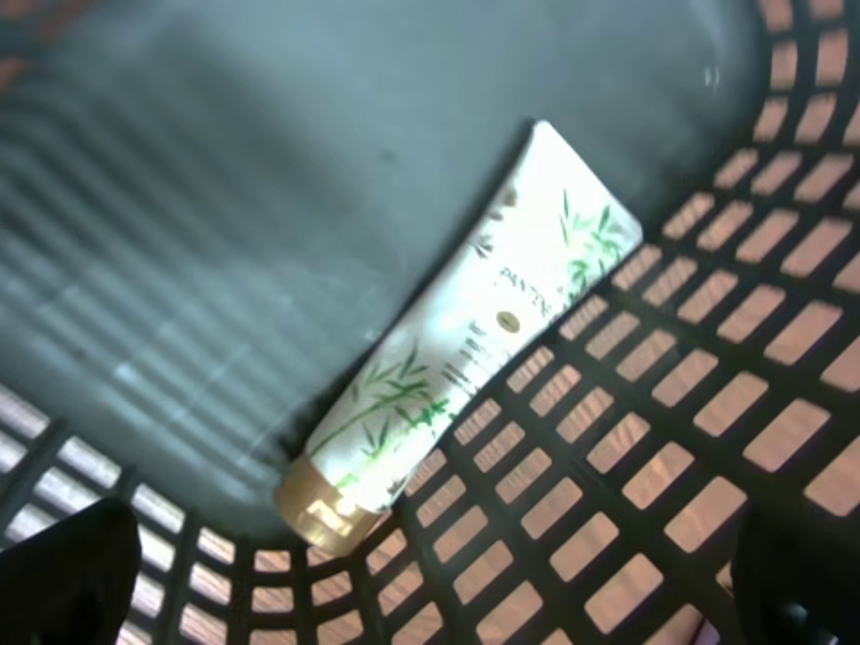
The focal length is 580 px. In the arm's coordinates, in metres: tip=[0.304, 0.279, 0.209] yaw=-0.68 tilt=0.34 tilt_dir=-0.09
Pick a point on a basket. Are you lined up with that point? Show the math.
Basket: pixel (165, 197)
Going straight down, the gripper lands at: (308, 289)
Offset right in the image ≈ -0.058 m
Offset up in the image ≈ 0.043 m
Image right, in the arm's axes = (cos(yaw), sin(yaw)) = (cos(-0.68), sin(-0.68)) = (0.778, -0.629)
Image up, in the arm's axes = (-sin(yaw), cos(yaw)) = (0.629, 0.778)
Move = offset right × image right + offset up × image up = -0.058 × (0.778, -0.629) + 0.043 × (0.629, 0.778) = (-0.018, 0.070) m
Target = tip + move = (0.304, 0.279) + (-0.018, 0.070) = (0.286, 0.349) m
Distance to move = √((-0.018)² + 0.070²) = 0.072 m
Lined up (within 0.02 m)? 0.072 ≥ 0.02, so no
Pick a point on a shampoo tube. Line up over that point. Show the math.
Shampoo tube: pixel (556, 233)
Going straight down, the gripper lands at: (308, 289)
Offset right in the image ≈ 0.108 m
Offset up in the image ≈ 0.027 m
Image right, in the arm's axes = (cos(yaw), sin(yaw)) = (cos(-0.68), sin(-0.68)) = (0.778, -0.629)
Image up, in the arm's axes = (-sin(yaw), cos(yaw)) = (0.629, 0.778)
Move = offset right × image right + offset up × image up = 0.108 × (0.778, -0.629) + 0.027 × (0.629, 0.778) = (0.101, -0.047) m
Target = tip + move = (0.304, 0.279) + (0.101, -0.047) = (0.405, 0.232) m
Distance to move = √(0.101² + (-0.047)²) = 0.111 m
Lined up before the move (within 0.02 m)? 0.111 ≥ 0.02, so no
